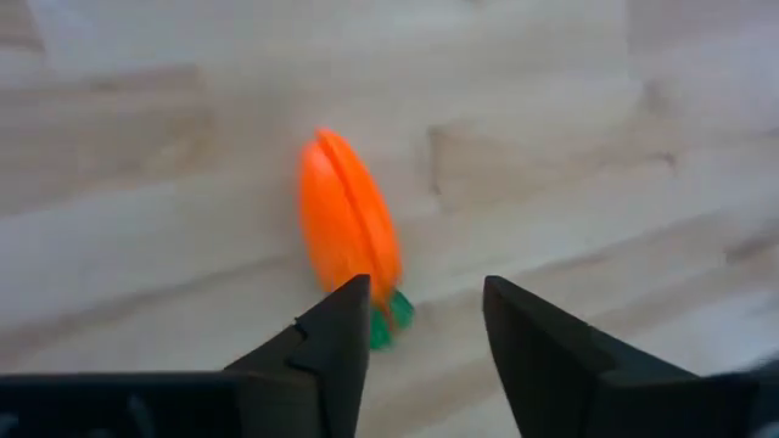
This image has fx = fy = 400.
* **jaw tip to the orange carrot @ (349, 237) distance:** 5.1cm
